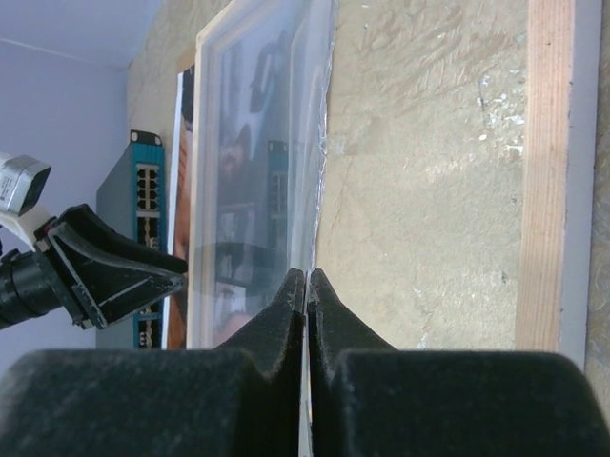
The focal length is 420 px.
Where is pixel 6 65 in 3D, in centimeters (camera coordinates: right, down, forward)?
(-53.3, -29.1, 74.1)

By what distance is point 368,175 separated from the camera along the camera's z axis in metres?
0.235

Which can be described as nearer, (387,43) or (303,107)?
(387,43)

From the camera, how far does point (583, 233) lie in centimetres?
14.3

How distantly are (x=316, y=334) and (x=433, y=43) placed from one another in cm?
17.1

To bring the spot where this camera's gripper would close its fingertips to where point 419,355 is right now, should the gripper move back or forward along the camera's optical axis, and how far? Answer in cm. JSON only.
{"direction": "back", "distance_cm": 11.6}

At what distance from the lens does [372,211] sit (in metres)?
0.231

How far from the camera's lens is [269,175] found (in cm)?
31.4

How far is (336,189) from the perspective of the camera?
0.258 m

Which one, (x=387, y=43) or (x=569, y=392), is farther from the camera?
(x=387, y=43)

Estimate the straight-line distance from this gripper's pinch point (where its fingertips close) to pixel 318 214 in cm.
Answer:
12.5

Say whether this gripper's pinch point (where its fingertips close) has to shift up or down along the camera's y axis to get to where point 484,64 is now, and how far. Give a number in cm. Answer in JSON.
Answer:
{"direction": "up", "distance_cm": 8.9}

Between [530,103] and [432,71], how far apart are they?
0.186 ft

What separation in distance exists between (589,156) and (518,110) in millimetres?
34

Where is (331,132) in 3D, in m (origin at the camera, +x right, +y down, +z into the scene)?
(0.017, -0.061, 0.265)

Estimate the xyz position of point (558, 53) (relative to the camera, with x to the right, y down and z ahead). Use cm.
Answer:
(9.3, -6.5, 15.1)

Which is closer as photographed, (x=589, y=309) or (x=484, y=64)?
(x=589, y=309)

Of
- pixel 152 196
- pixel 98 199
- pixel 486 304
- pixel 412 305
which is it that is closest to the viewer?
pixel 486 304

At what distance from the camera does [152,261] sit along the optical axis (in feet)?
1.284

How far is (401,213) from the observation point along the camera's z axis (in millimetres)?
213

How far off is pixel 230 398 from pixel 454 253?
6.74 inches

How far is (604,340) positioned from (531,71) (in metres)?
0.102

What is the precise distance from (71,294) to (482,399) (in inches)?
14.78

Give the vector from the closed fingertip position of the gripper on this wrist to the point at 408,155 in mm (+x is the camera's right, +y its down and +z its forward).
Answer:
(52, -55, 62)

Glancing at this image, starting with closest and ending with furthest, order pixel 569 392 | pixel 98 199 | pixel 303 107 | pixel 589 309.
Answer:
pixel 569 392
pixel 589 309
pixel 303 107
pixel 98 199

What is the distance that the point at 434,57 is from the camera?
200mm

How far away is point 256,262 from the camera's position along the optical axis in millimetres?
329
